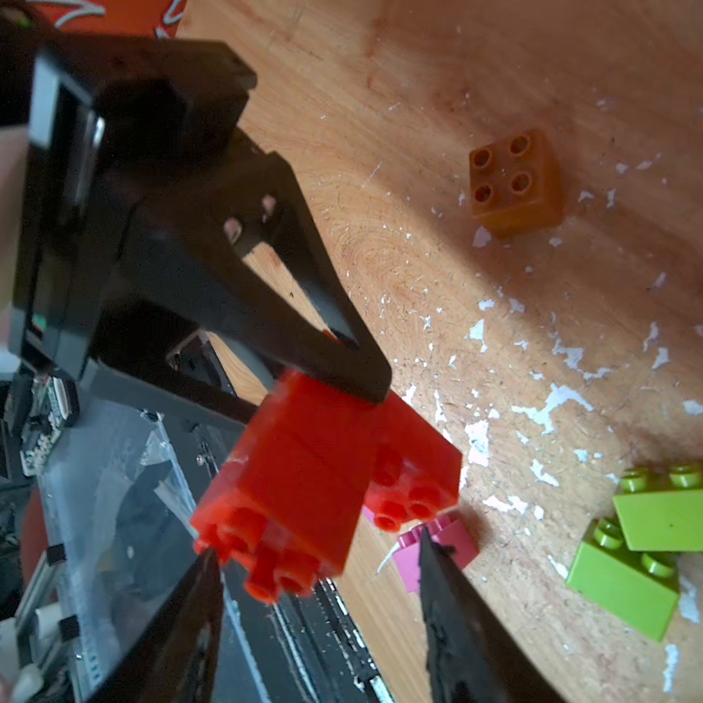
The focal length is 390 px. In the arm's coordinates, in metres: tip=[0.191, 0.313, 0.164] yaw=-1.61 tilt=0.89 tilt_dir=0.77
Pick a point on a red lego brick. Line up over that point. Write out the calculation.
Red lego brick: pixel (515, 169)
Spot straight below the gripper: (324, 567)
Gap right in the picture ≈ 0.017 m
Gap up in the picture ≈ 0.133 m
Picture right, in the arm's axes = (cos(yaw), sin(yaw)) = (cos(-1.61), sin(-1.61)) = (-0.039, -0.999)
Picture up, in the arm's axes = (-sin(yaw), cos(yaw)) = (0.999, -0.039)
Move = gap right * picture right + gap up * picture up = 0.017 * (-0.039, -0.999) + 0.133 * (0.999, -0.039) = (0.132, -0.022) m
New position = tip + move = (0.191, 0.313) + (0.132, -0.022) = (0.323, 0.291) m
Distance to move = sqrt(0.132^2 + (-0.022)^2) = 0.134 m
Lined up before the move (within 0.02 m)? 0.134 >= 0.02, so no
